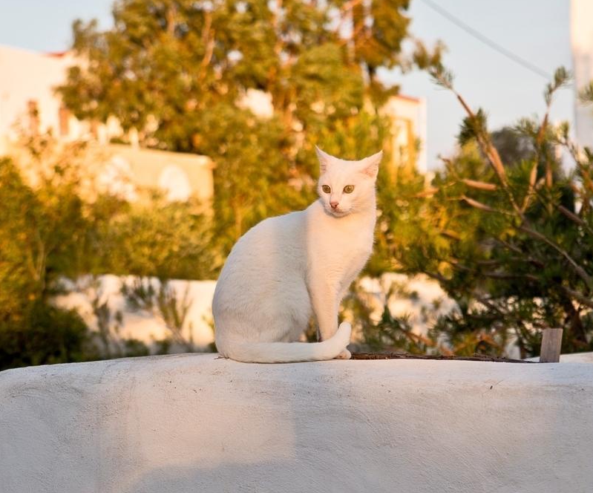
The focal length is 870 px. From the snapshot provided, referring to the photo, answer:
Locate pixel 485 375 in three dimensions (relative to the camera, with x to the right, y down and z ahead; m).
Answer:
(0.55, 0.37, 2.52)

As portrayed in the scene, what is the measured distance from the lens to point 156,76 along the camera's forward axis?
17.5 m

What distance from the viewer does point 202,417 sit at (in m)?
2.85

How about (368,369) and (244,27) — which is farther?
(244,27)

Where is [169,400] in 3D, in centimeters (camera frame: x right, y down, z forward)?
(-43, 52, 291)

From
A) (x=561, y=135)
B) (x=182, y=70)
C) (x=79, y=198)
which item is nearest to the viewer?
(x=561, y=135)

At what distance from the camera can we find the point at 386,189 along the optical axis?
495 centimetres

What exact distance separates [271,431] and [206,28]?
1594cm

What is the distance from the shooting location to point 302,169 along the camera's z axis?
17.5m

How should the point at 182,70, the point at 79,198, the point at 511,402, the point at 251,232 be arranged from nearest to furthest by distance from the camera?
the point at 511,402 < the point at 251,232 < the point at 79,198 < the point at 182,70

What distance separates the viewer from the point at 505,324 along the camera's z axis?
15.2 ft

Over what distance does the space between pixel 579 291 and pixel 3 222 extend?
4.80m

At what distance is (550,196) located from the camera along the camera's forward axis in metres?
4.07

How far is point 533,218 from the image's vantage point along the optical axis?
16.0 ft

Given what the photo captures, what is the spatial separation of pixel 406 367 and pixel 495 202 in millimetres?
2038

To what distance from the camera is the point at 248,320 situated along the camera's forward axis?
115 inches

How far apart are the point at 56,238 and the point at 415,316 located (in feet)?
11.0

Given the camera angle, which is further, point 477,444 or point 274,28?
point 274,28

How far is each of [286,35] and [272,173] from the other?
3457 millimetres

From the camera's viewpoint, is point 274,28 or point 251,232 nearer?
point 251,232

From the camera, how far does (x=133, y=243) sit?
1034 cm

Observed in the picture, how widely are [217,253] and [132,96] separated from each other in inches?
283

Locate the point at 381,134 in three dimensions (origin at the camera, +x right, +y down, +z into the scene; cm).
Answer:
(56, -74, 572)
